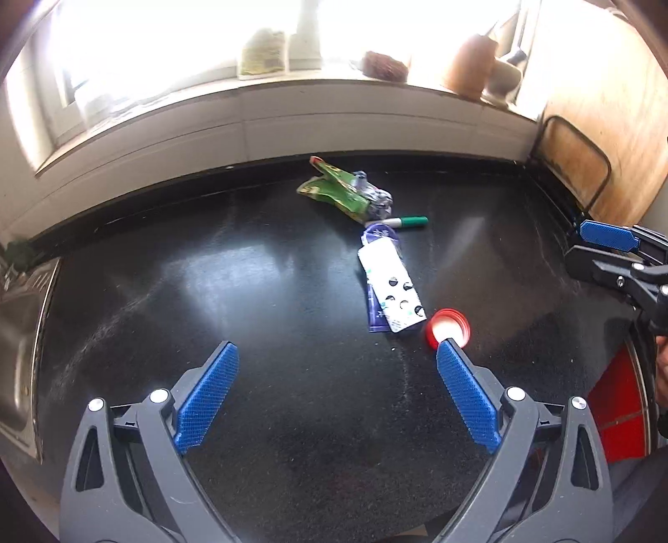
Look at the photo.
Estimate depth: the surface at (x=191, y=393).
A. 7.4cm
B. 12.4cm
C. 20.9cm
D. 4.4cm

A. 7.4cm

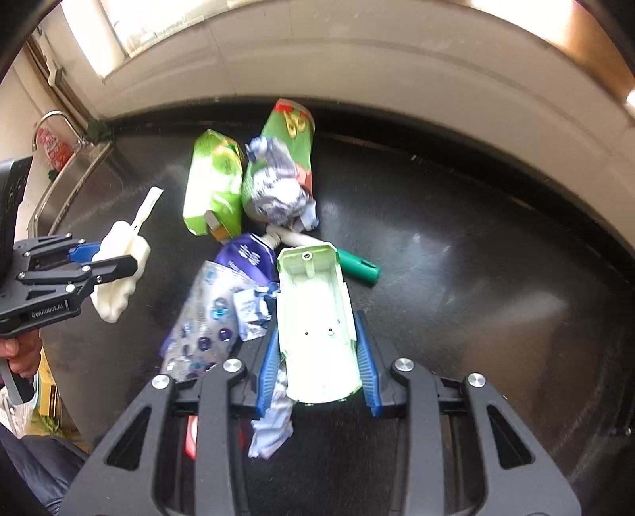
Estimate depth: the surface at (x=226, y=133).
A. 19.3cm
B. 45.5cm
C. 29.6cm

C. 29.6cm

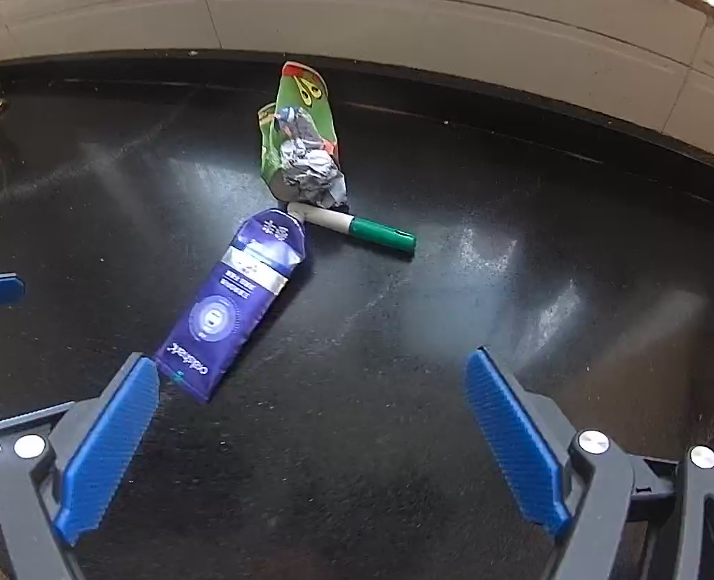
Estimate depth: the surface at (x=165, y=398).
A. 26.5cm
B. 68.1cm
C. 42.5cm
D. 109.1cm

A. 26.5cm

